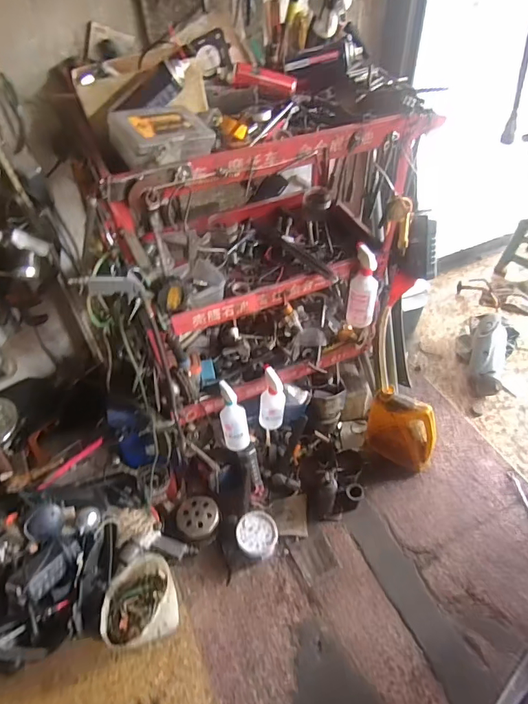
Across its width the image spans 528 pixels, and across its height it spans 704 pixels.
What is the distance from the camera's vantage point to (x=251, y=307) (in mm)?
1066

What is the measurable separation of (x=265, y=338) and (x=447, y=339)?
0.96 metres

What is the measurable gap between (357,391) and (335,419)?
0.402 feet

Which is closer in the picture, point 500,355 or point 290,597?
point 290,597

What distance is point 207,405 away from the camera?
1220 millimetres

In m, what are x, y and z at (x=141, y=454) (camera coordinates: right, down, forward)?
(-0.360, 0.301, 1.304)

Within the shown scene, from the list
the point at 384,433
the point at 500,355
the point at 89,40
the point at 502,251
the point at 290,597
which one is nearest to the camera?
the point at 89,40

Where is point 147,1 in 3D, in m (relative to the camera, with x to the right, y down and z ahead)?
(-0.230, -0.691, 0.873)

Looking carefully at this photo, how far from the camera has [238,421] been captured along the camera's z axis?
49.41 inches

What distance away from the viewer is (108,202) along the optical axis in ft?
2.48

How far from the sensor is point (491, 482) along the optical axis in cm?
143.3

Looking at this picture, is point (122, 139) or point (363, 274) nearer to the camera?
point (122, 139)

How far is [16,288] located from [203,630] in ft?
3.35

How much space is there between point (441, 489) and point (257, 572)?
64.8 cm

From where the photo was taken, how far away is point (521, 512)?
1358 mm

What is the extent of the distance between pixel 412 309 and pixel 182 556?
1.27 m

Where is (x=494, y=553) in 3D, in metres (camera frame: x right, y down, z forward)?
(0.672, 0.588, 1.290)

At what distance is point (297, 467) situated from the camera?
149.2 cm

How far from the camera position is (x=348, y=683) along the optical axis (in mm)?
1086

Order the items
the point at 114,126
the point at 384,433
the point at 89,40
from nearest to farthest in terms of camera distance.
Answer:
1. the point at 114,126
2. the point at 89,40
3. the point at 384,433

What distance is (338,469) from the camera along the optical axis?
1404mm

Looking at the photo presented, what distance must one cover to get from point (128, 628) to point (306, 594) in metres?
0.48

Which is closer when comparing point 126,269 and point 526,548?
point 126,269
